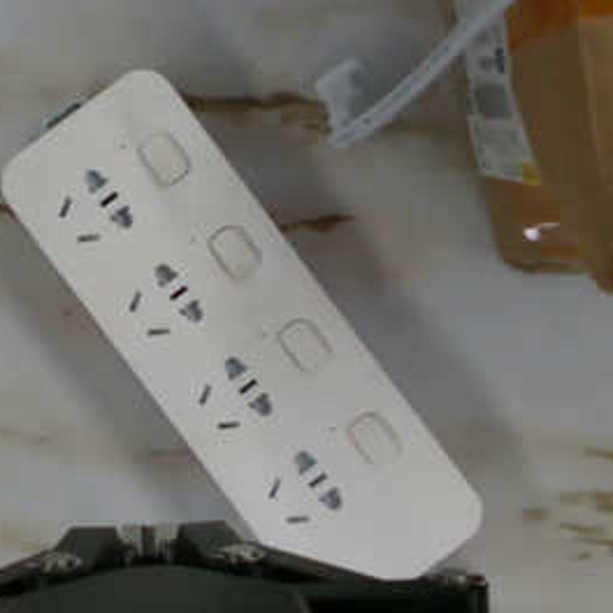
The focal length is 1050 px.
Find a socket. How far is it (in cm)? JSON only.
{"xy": [340, 479], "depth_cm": 38.5}
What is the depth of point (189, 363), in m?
0.38
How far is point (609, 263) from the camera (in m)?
0.27
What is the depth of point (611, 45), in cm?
27.0
